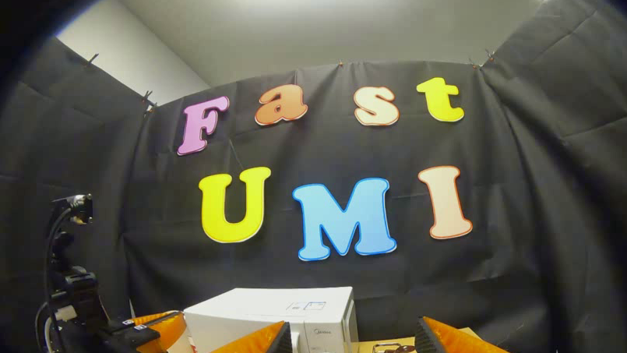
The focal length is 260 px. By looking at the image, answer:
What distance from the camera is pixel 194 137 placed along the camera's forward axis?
1095mm

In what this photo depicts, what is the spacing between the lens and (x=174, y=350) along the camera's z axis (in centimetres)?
47.2

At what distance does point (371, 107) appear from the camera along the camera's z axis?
0.997 m

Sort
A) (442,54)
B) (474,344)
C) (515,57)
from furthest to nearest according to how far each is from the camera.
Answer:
1. (442,54)
2. (515,57)
3. (474,344)

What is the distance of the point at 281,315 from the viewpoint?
0.446m

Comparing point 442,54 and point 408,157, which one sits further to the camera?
point 442,54

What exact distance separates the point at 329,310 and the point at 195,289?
2.158 feet

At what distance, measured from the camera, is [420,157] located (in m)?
0.879

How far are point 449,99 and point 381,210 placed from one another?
0.661 m

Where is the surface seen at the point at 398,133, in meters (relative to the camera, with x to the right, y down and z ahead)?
(0.326, -0.201, 0.931)

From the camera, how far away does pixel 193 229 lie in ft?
3.006

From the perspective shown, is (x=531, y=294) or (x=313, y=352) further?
(x=531, y=294)

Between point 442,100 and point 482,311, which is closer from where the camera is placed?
point 482,311

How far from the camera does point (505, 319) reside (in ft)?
1.774

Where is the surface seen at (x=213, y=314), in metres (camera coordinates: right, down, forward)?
(-0.251, 0.347, 0.468)

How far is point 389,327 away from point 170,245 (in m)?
0.945

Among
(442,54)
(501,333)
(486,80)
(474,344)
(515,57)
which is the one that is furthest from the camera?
(442,54)

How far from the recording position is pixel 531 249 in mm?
591

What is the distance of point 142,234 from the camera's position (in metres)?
0.950

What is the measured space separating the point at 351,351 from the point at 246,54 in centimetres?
277.2

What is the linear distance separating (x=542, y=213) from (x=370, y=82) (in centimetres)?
93.8

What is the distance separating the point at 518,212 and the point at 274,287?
948mm

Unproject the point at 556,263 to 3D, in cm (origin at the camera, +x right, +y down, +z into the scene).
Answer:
(78.4, 27.9, 46.9)
